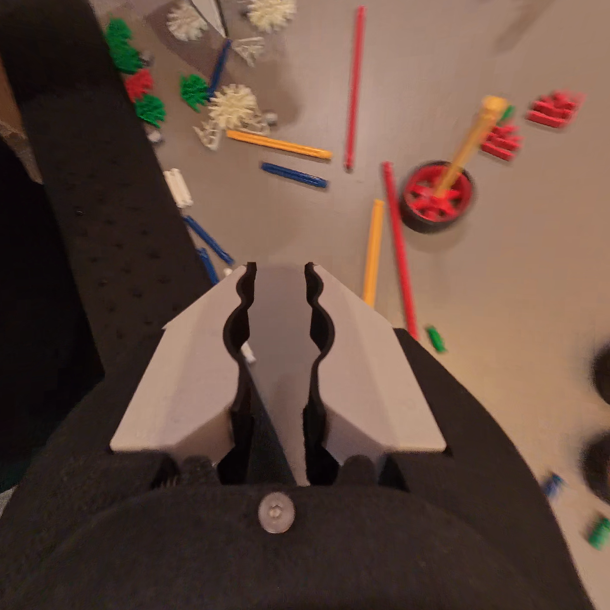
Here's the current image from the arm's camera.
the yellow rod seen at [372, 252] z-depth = 22.1 centimeters
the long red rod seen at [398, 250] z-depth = 21.9 centimeters
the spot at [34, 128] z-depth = 24.9 centimeters
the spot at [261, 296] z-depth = 23.2 centimeters
